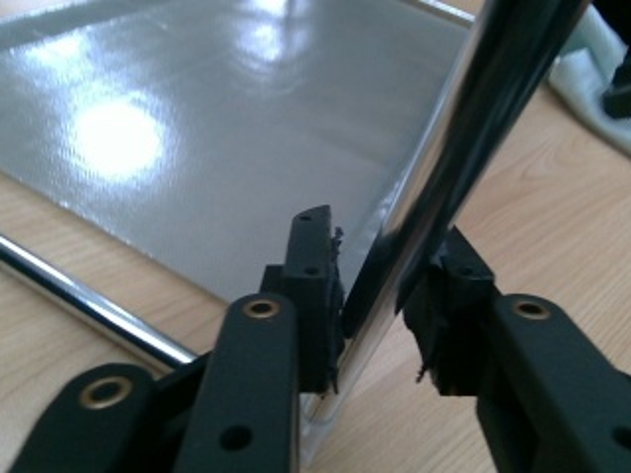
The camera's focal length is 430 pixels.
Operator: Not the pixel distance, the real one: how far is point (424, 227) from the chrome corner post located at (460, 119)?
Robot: 0.8 inches.
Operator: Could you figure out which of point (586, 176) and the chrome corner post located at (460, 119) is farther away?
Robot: Point (586, 176).
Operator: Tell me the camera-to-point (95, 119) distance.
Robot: 8.8 inches.
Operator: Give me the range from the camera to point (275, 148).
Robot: 9.5 inches.
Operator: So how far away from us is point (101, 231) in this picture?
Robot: 6.9 inches.
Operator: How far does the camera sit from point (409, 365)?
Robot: 6.4 inches.
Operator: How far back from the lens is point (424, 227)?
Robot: 2.9 inches.
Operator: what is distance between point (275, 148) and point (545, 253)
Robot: 6.2 inches.
